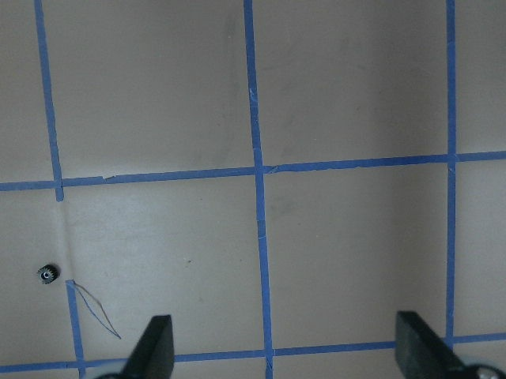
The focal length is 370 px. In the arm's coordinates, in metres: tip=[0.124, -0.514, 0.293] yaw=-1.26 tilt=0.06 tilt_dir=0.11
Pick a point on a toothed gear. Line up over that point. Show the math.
Toothed gear: at (48, 272)
Where the gripper would land: (262, 222)
Error right in the picture ≈ -0.266 m
Error up in the picture ≈ -0.056 m
Picture right, in the arm's axes = (cos(yaw), sin(yaw)) = (cos(-1.26), sin(-1.26)) = (0.306, -0.952)
Picture up, in the arm's axes = (-sin(yaw), cos(yaw)) = (0.952, 0.306)
Move = error right × picture right + error up × picture up = -0.266 × (0.306, -0.952) + (-0.056) × (0.952, 0.306) = (-0.135, 0.236) m
Target = tip + move = (0.124, -0.514) + (-0.135, 0.236) = (-0.011, -0.278) m
Length of the move = √((-0.135)² + 0.236²) = 0.272 m
Lined up before the move (within 0.02 m)? 0.272 ≥ 0.02, so no
